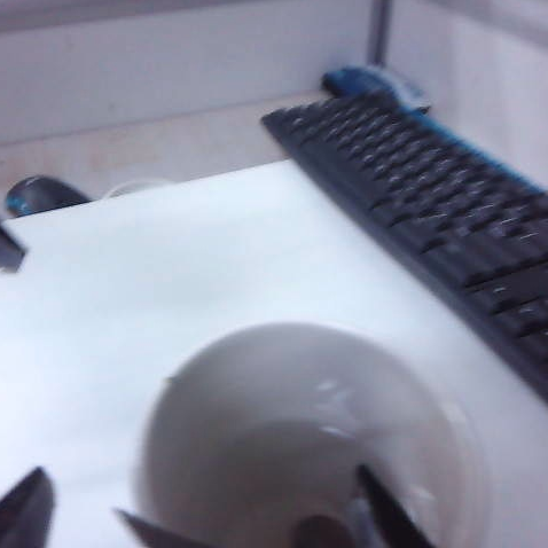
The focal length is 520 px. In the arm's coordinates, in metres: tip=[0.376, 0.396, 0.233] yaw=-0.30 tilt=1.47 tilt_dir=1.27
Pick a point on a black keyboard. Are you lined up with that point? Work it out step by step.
Black keyboard: pixel (518, 260)
Spot straight below the gripper: below the image
Error right in the image ≈ 0.173 m
Error up in the image ≈ 0.214 m
Image right, in the arm's axes = (cos(yaw), sin(yaw)) = (cos(-0.30), sin(-0.30)) = (0.955, -0.296)
Image up, in the arm's axes = (-sin(yaw), cos(yaw)) = (0.296, 0.955)
Move = error right · image right + error up · image up = 0.173 · (0.955, -0.296) + 0.214 · (0.296, 0.955) = (0.229, 0.153) m
New position = tip + move = (0.376, 0.396) + (0.229, 0.153) = (0.605, 0.549) m
Distance to move = √(0.229² + 0.153²) = 0.275 m
Lined up (within 0.02 m)? 0.275 ≥ 0.02, so no
